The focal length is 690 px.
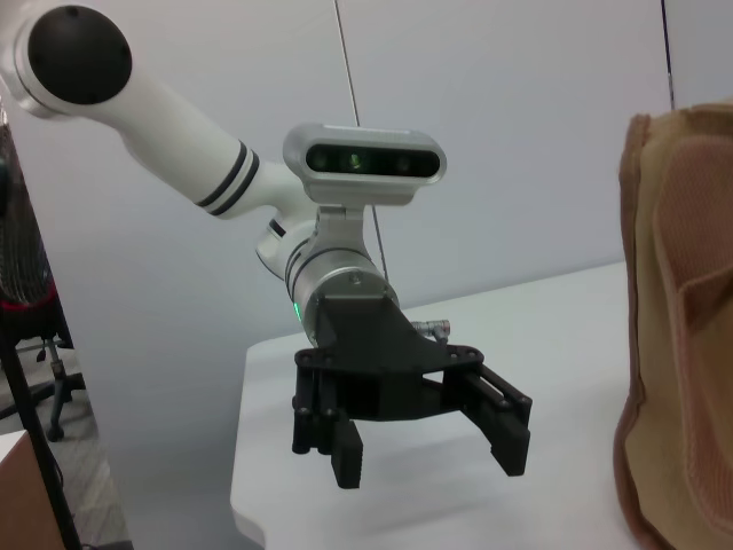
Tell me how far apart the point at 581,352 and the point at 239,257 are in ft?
1.410

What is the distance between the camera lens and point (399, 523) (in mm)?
420

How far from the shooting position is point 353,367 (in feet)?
1.095

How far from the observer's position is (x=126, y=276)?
844mm

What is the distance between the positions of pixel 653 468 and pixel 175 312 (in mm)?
649

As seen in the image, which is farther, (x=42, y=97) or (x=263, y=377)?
(x=263, y=377)

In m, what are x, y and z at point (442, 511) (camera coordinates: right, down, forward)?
(0.042, 0.143, 0.424)

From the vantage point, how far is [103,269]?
0.839 m

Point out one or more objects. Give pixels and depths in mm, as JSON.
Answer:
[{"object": "office chair", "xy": [44, 317], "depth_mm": 1732}]

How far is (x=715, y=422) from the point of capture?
0.932 feet

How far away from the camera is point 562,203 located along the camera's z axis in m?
0.902

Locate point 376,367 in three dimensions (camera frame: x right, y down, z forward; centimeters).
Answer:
(0.1, 4.4, 33.5)

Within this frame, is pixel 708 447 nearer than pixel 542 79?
Yes

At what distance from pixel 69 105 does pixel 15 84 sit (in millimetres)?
35

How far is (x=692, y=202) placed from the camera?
0.290 metres

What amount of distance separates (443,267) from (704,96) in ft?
1.292

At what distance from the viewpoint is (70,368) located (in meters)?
3.075

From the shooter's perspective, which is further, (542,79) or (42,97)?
(542,79)
